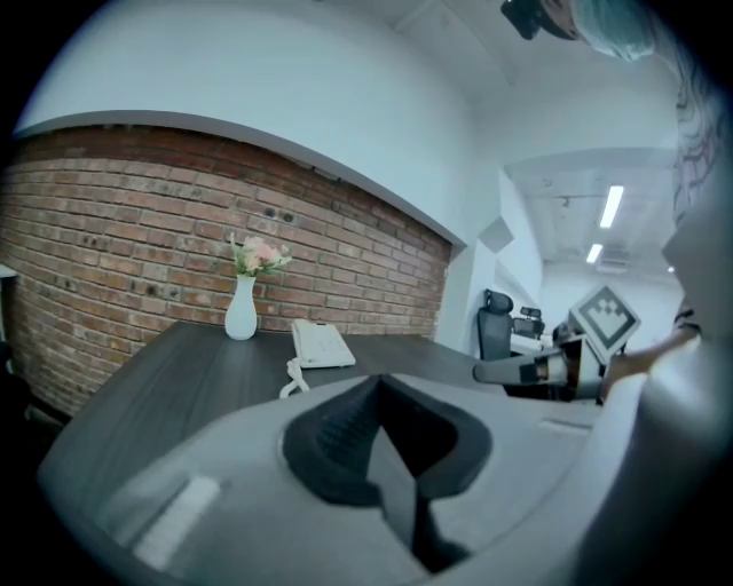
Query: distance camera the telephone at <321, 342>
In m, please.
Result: about 0.534 meters
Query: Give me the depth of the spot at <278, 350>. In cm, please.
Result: about 49.4 centimeters
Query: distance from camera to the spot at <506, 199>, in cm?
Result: about 101.5 centimeters
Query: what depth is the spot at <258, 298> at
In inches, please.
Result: about 23.4 inches
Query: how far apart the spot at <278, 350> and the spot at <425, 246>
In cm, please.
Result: about 98.8 centimeters
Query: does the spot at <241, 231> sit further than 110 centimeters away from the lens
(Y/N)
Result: N
